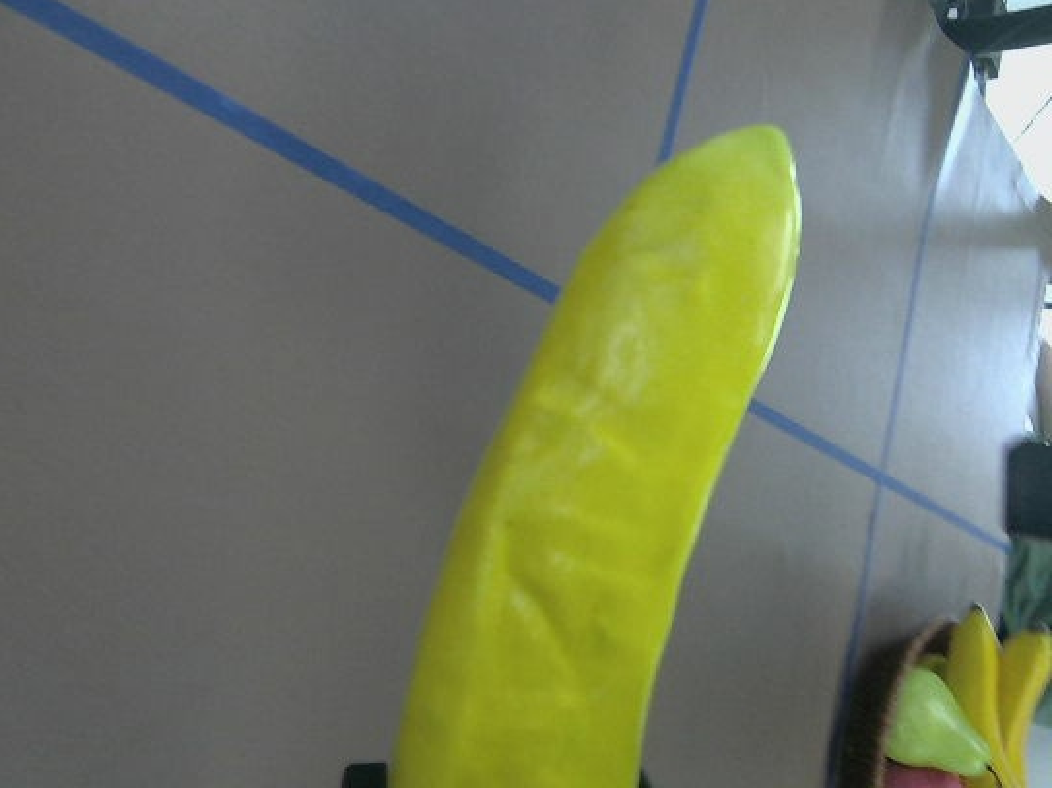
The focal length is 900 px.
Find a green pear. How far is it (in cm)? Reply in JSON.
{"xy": [932, 734], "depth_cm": 69.5}
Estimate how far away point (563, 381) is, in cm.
15.1
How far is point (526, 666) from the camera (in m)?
0.139
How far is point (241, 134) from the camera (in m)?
0.342
